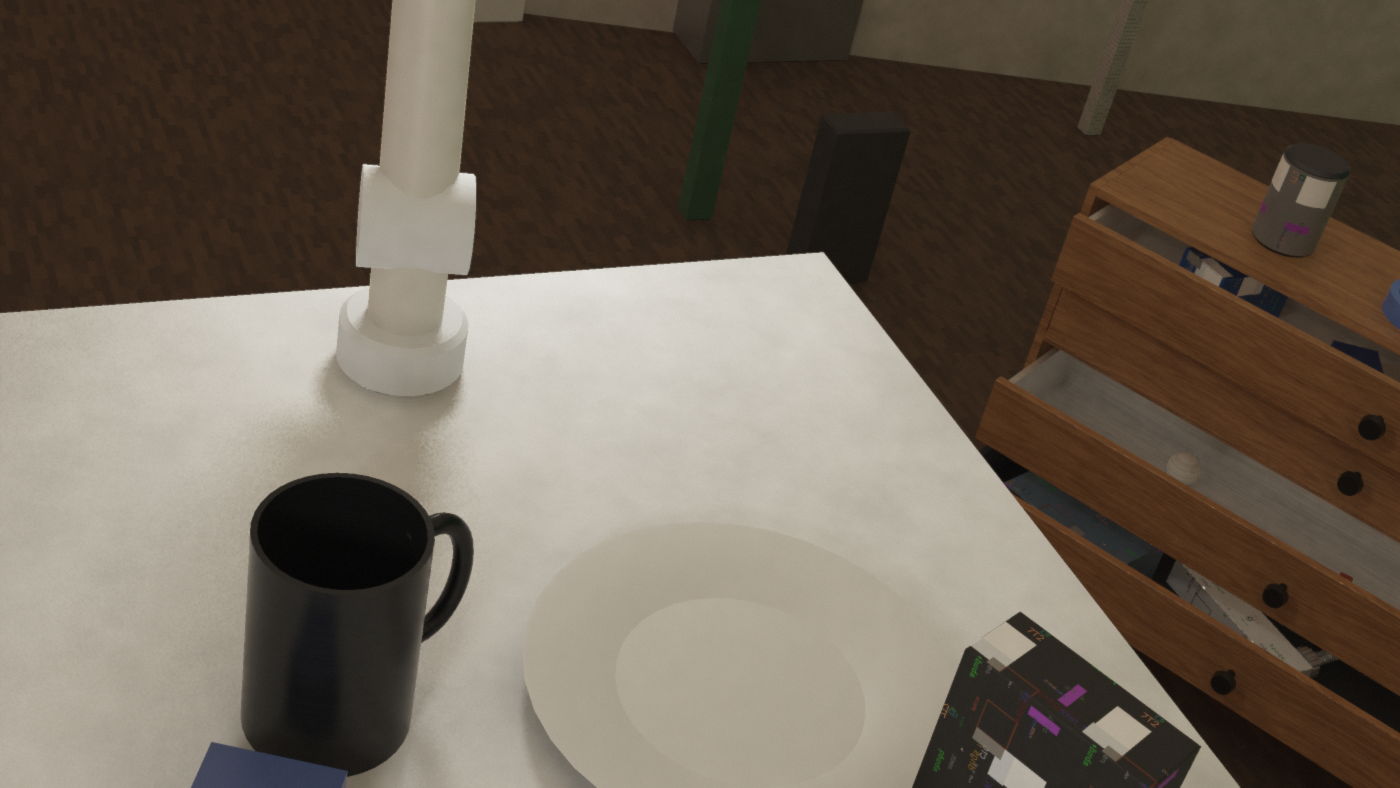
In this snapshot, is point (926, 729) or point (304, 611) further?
point (926, 729)

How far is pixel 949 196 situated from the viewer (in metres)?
3.103

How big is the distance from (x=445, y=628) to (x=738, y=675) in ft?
0.486

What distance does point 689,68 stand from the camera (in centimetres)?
330.6

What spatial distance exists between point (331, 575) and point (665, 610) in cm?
18.3

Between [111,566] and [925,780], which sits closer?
[925,780]

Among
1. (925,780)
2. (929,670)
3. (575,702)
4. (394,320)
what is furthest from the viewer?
(394,320)

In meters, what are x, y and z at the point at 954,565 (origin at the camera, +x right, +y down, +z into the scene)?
(0.142, 0.096, 1.012)

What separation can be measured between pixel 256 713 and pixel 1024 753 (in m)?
0.338

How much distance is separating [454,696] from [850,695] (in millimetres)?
198

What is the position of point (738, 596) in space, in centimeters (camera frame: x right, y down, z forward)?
(2.0, 10.6, 95.1)

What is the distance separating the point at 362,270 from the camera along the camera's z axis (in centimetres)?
260.0

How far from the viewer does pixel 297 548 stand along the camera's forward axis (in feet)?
2.682

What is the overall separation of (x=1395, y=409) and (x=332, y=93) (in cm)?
180.3

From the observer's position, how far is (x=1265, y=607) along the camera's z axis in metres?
2.008

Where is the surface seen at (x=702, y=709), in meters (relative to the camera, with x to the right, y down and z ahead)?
(0.001, 0.154, 0.883)

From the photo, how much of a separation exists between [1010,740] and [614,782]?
0.202m

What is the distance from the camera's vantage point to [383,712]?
31.55 inches

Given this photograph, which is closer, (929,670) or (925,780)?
(925,780)

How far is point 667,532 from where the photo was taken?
3.171 feet

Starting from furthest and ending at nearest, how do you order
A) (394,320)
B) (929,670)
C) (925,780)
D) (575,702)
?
(394,320) > (929,670) > (575,702) > (925,780)

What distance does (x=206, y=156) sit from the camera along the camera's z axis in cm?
276.4

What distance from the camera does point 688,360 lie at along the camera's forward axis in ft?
3.679
